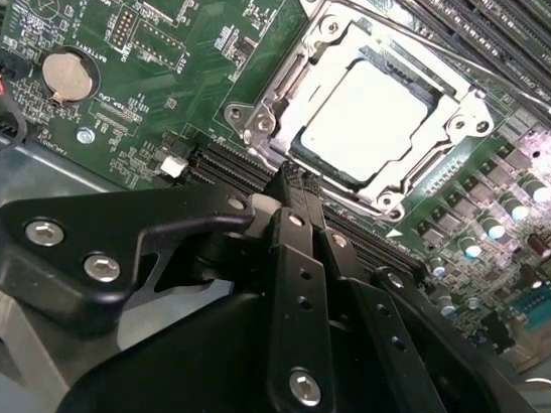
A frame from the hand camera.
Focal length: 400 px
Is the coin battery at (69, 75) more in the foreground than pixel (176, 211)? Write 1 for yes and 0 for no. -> 0
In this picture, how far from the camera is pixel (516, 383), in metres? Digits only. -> 0.221
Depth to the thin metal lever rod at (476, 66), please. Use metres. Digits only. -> 0.163
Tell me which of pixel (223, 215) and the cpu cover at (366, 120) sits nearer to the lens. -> pixel (223, 215)
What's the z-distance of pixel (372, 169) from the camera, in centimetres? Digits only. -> 18.2
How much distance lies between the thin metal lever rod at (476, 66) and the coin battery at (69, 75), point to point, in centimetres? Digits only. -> 16.5
